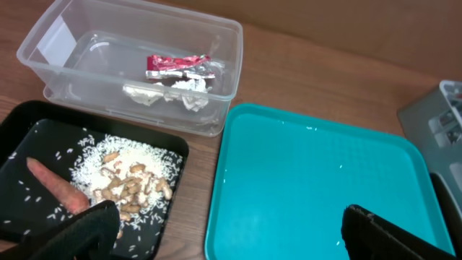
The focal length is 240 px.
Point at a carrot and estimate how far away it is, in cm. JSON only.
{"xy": [71, 197], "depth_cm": 30.8}
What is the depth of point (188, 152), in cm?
36.8
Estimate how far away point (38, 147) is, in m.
0.36
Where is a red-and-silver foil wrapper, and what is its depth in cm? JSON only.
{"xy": [191, 67], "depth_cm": 44.4}
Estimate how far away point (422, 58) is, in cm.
61.1
